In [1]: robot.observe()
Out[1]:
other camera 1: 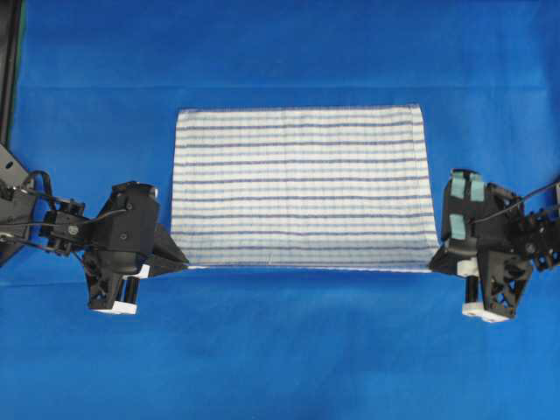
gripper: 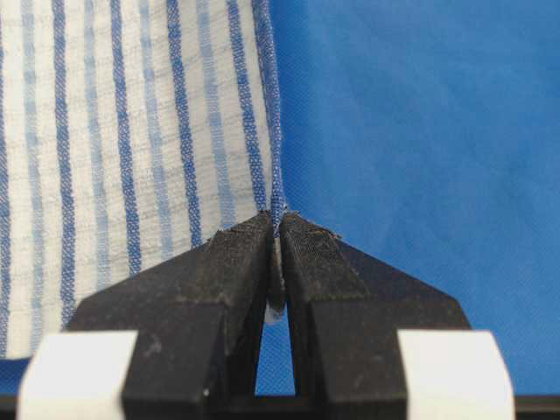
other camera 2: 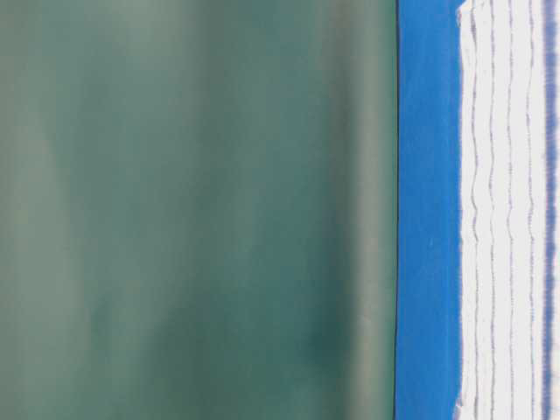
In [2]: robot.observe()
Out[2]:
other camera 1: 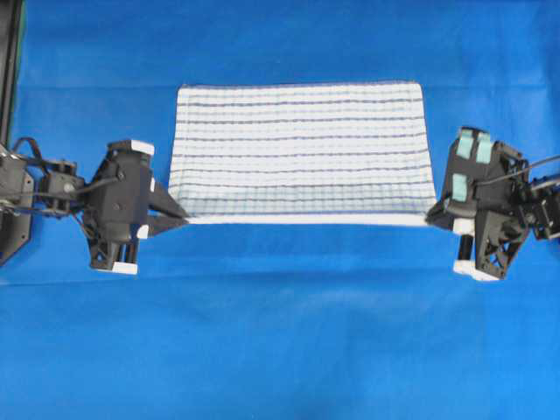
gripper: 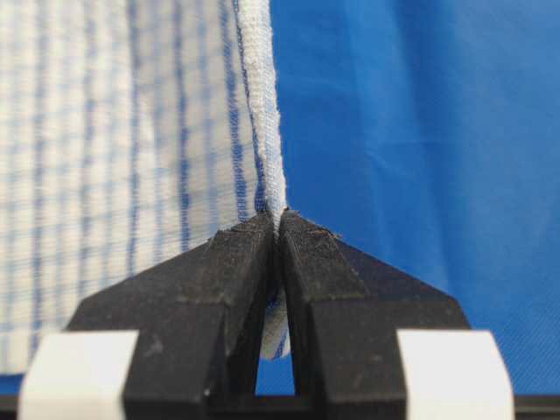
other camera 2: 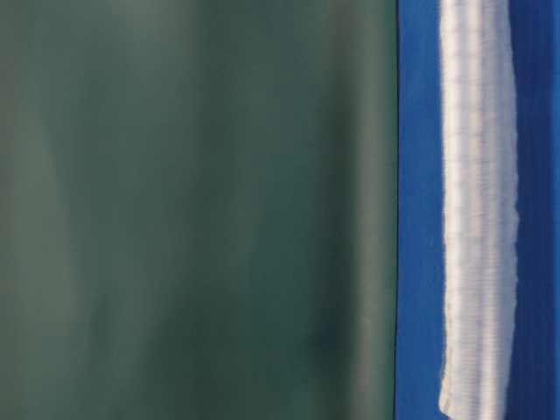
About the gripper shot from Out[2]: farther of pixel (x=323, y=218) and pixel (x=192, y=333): Pixel (x=323, y=218).
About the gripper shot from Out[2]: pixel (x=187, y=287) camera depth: 9 centimetres.
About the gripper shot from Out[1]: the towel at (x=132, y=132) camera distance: 22 centimetres.
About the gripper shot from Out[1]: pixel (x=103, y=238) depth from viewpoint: 21 centimetres.
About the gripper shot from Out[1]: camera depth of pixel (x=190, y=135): 21 centimetres.
